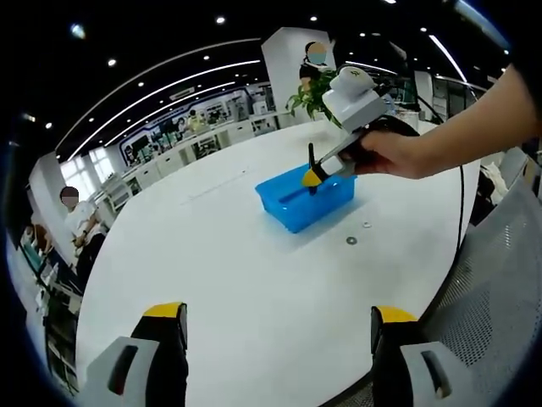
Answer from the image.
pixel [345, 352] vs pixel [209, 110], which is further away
Pixel [209, 110].
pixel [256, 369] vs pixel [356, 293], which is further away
Pixel [356, 293].
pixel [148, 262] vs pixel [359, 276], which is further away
Pixel [148, 262].
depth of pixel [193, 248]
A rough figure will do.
32 centimeters.
